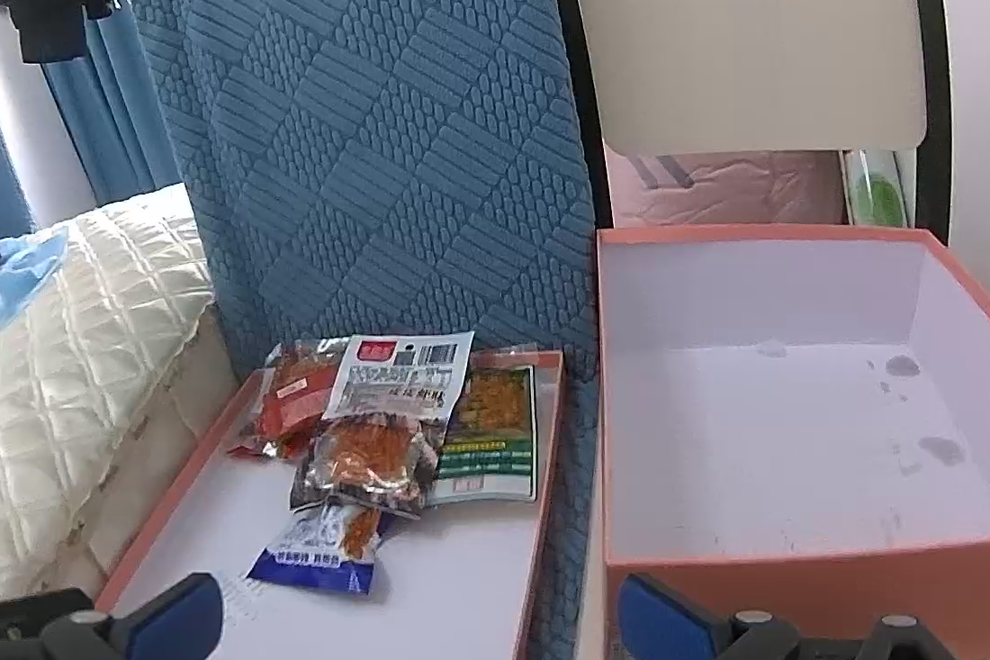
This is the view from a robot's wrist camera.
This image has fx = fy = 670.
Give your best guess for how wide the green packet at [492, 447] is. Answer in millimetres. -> 69 mm.
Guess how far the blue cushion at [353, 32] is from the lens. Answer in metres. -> 0.448 m.
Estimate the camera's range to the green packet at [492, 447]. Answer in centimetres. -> 49.3 cm.
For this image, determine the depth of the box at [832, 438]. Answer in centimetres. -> 43.2 cm.
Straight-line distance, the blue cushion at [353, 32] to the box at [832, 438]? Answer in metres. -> 0.473 m.
